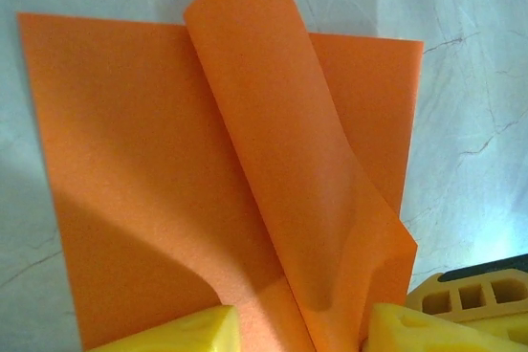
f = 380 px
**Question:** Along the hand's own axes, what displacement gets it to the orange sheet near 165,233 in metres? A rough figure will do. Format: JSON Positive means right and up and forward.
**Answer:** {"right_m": -0.03, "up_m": 0.03, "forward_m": 0.00}

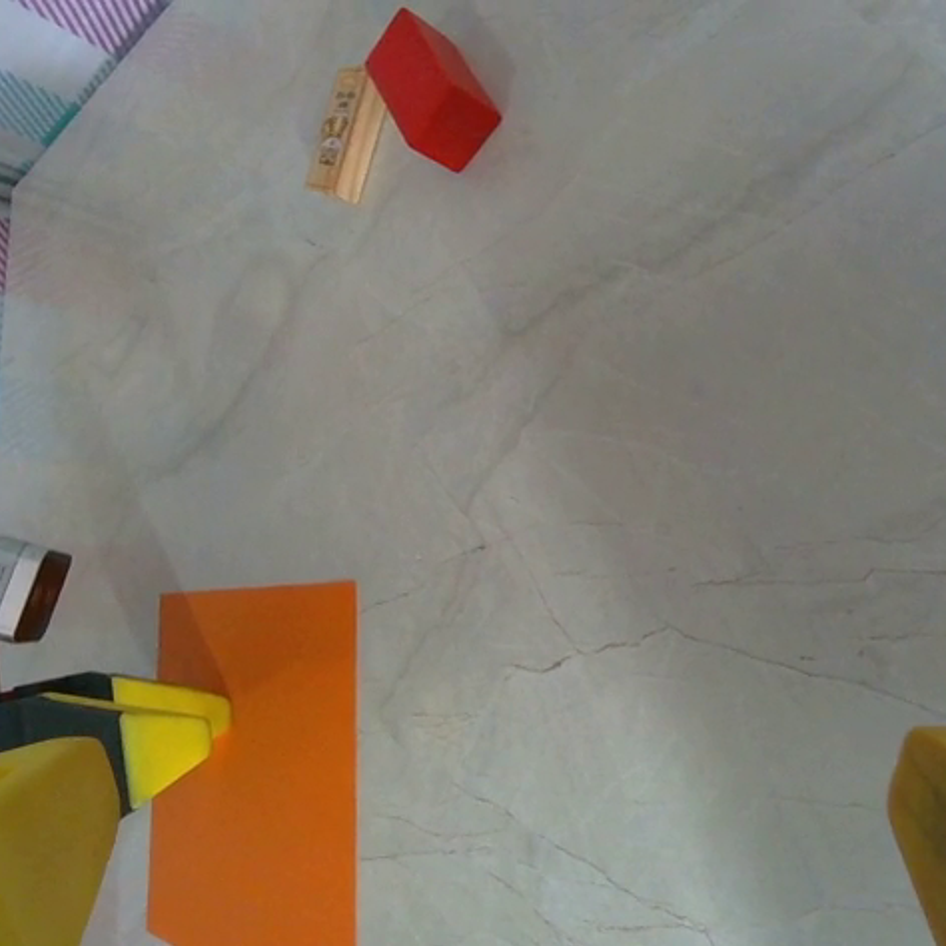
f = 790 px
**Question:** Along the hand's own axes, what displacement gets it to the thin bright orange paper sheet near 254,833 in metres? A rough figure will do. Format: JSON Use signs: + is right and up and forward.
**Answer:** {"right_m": -0.12, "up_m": -0.25, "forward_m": 0.20}

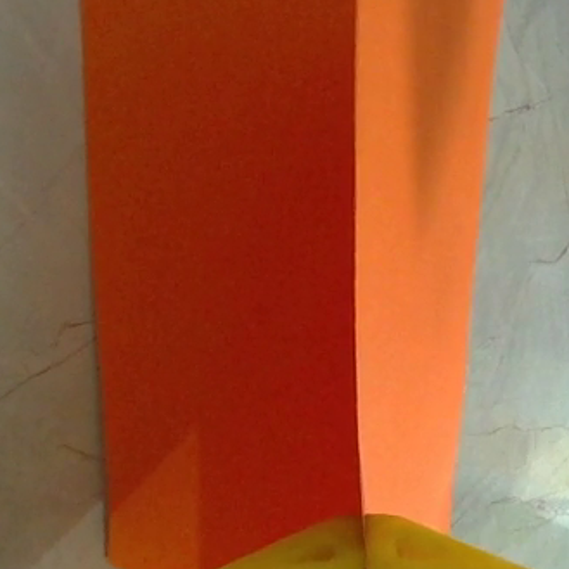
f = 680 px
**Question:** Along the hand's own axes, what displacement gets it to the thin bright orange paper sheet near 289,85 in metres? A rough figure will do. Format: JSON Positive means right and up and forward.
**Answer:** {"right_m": -0.01, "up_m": 0.06, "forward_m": 0.04}

